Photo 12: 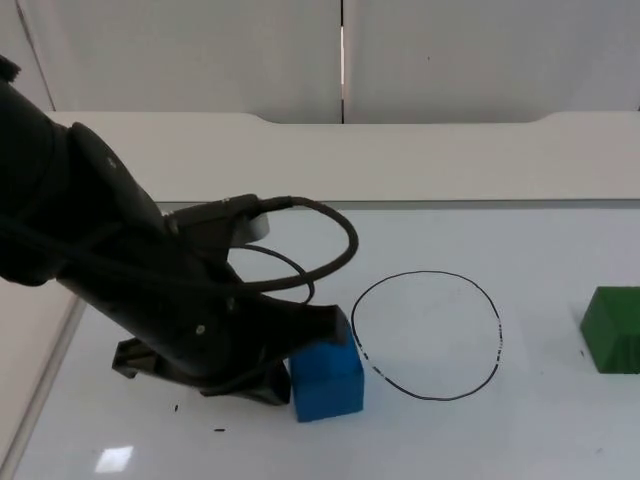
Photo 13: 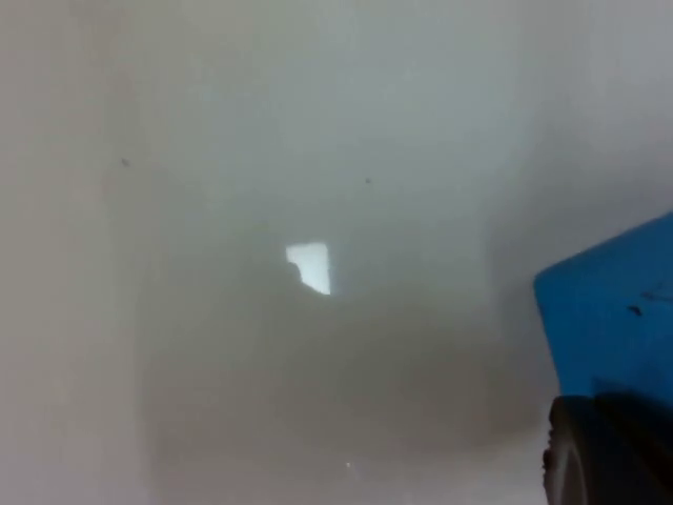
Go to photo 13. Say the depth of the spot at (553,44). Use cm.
Around 14.0 cm

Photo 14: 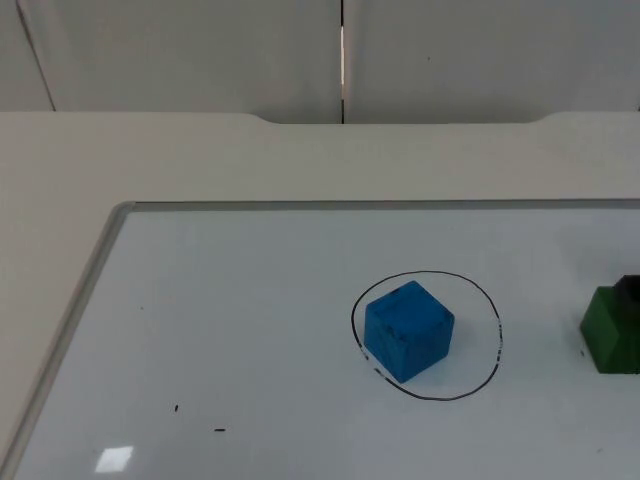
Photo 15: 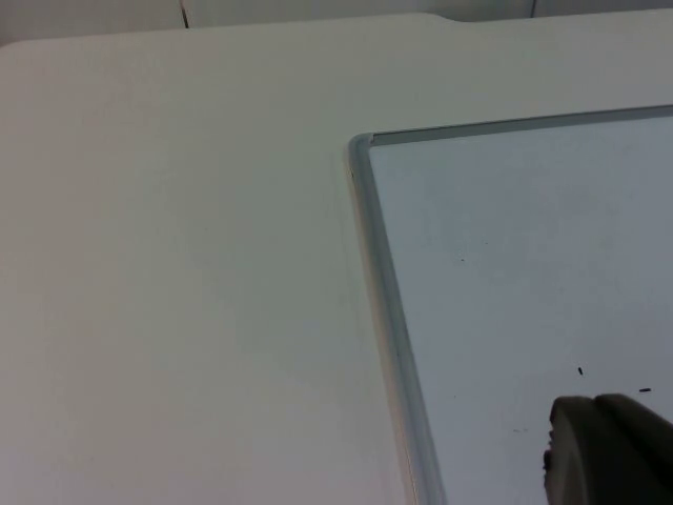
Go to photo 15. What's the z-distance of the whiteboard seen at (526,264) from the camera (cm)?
Around 48.9 cm

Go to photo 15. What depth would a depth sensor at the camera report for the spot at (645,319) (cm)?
Around 45.5 cm

